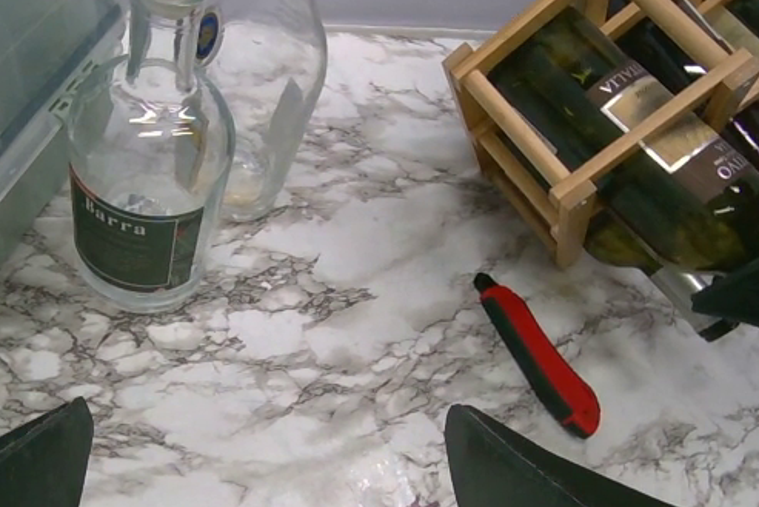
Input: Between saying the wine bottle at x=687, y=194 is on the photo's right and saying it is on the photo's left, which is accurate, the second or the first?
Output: the first
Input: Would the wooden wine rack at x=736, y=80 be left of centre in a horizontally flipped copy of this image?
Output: yes
